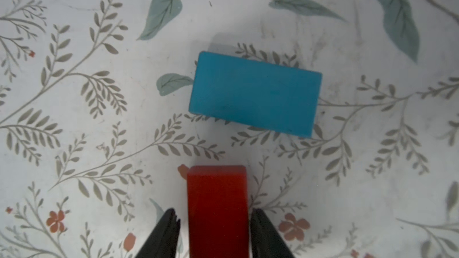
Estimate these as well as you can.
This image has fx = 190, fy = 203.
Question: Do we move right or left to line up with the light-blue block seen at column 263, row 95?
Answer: right

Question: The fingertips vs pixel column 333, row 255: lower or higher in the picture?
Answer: higher

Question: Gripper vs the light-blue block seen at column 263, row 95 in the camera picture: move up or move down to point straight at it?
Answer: up

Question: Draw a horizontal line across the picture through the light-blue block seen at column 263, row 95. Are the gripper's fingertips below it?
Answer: yes

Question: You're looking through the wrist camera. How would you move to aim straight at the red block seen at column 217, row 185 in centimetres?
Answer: right 0.0, up 1.8

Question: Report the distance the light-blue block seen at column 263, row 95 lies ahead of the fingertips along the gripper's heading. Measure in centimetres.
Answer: 2.3

